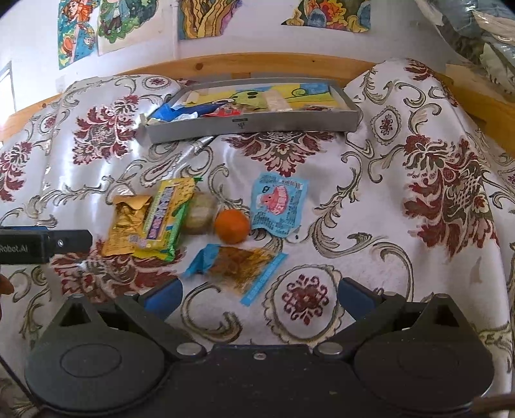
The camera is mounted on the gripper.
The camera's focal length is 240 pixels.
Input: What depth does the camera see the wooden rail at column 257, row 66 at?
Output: 50.1 cm
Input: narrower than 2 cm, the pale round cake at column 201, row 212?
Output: no
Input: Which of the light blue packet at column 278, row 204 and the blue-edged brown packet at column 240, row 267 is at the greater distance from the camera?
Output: the light blue packet
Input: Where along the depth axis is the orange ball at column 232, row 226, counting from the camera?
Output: 25.1 cm
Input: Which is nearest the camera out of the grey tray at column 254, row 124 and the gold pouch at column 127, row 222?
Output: the gold pouch
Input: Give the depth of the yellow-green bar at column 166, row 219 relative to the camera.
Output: 25.2 cm
